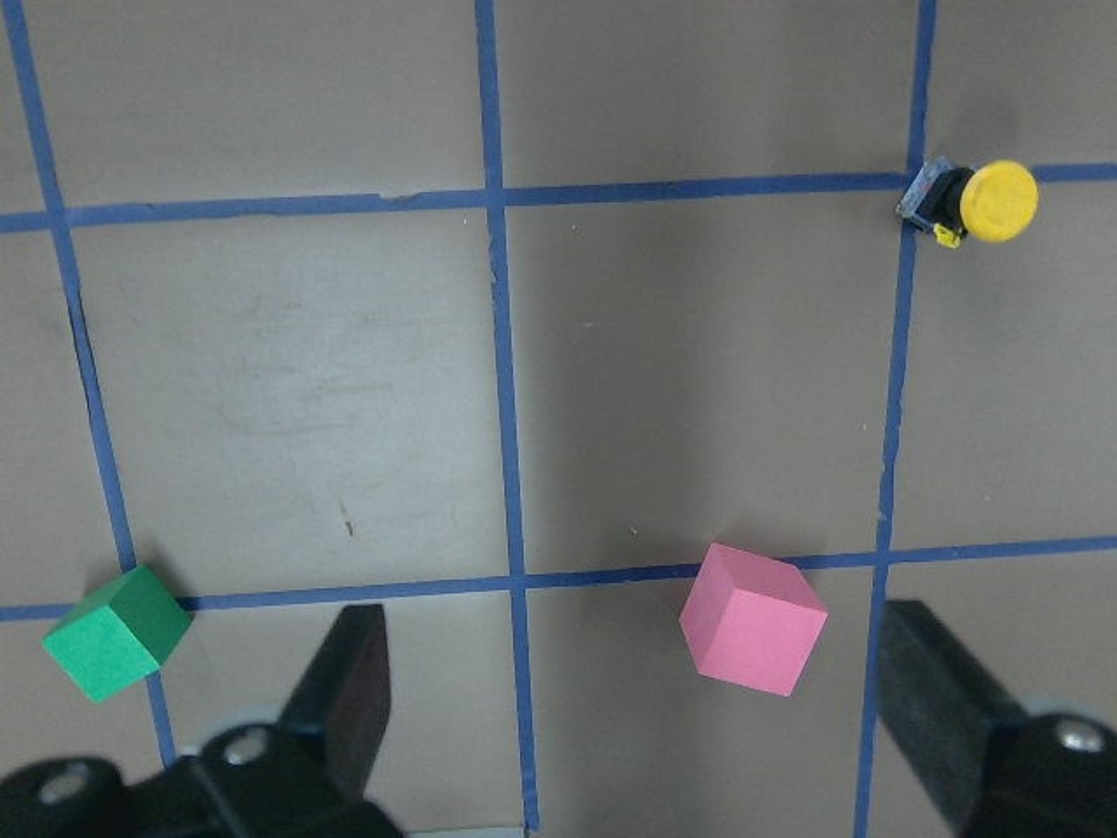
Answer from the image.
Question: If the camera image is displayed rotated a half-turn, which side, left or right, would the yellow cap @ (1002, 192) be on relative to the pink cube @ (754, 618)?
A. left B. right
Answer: A. left

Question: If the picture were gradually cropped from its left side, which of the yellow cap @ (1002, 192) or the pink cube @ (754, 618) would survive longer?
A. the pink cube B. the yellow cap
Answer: B. the yellow cap

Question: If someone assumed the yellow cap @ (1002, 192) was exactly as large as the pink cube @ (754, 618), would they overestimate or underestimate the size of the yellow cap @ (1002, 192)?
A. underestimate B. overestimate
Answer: B. overestimate

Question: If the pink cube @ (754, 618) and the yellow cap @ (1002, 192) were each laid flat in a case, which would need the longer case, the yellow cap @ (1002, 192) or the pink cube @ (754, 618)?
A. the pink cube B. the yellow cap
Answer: A. the pink cube

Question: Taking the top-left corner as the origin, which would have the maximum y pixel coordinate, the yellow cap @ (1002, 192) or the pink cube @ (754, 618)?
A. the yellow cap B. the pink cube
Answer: B. the pink cube

